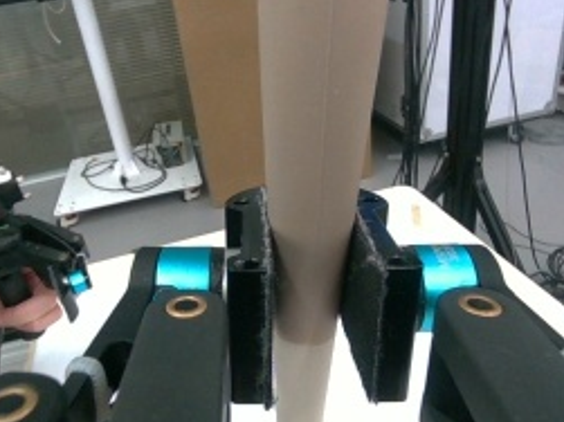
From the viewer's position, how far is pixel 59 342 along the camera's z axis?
22.02 inches

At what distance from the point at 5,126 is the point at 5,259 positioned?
2641 mm

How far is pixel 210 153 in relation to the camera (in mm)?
2096

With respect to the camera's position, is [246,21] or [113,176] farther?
[113,176]

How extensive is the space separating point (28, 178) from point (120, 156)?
80.9 centimetres

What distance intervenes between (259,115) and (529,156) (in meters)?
1.298

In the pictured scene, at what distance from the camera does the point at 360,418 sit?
432mm

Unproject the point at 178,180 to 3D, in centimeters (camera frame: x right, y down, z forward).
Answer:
(-48.3, -14.1, 224.6)

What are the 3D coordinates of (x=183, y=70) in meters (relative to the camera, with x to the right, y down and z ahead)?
(-0.548, -0.774, 2.660)

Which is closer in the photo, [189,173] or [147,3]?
[189,173]

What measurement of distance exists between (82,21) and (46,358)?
6.204 feet

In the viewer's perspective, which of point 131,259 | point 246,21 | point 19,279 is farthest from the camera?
point 246,21

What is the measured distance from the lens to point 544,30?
7.456 feet

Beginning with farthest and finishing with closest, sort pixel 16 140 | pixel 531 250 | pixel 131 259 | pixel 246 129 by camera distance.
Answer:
pixel 16 140, pixel 246 129, pixel 531 250, pixel 131 259

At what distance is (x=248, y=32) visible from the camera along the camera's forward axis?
188.2 centimetres

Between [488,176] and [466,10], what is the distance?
1051 millimetres

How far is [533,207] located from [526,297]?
1.583 metres

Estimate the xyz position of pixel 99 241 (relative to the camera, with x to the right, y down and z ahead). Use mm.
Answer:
(-768, 128, 2012)

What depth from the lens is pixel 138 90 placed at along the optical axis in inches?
103.94

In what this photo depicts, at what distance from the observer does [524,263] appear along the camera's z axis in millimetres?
1682

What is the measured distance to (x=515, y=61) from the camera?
2.304 meters

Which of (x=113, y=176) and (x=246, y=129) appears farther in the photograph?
(x=113, y=176)

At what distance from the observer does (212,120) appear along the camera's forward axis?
202.5 centimetres
